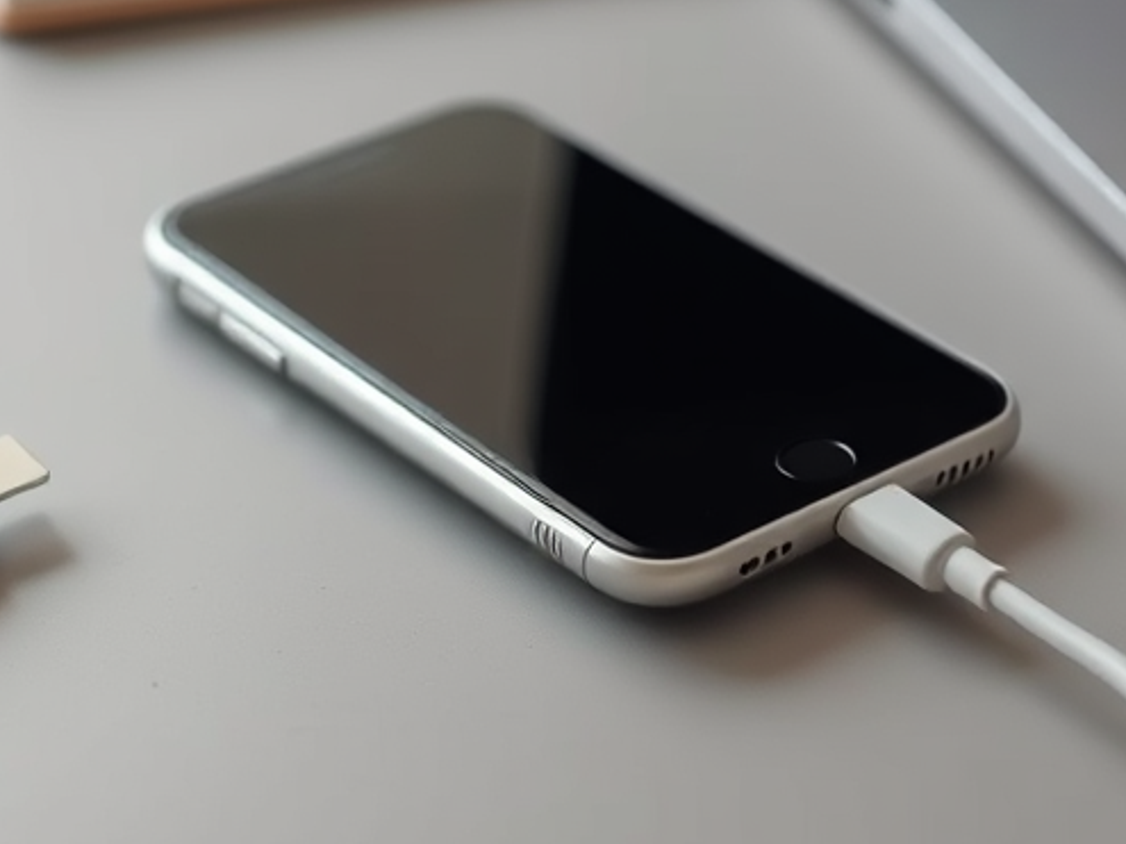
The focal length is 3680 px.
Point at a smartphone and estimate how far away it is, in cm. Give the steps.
Position in the image: (578, 351)
Edge pixels: (167, 210), (963, 476)
Apparent size = √((963 − 167)² + (476 − 210)²) = 839 px
Real size ≈ 12.6 cm
Depth = focal length × real size / apparent size = 3680 × 12.6 / 839 = 55.3 cm
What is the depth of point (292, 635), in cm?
52.2
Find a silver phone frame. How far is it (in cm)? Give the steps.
Position in the image: (519, 497)
Edge pixels: (155, 274), (981, 469)
Apparent size = √((981 − 155)² + (469 − 274)²) = 849 px
Real size ≈ 12.3 cm
Depth = focal length × real size / apparent size = 3680 × 12.3 / 849 = 53.3 cm
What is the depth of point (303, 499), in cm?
54.4
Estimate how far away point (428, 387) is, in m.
0.542
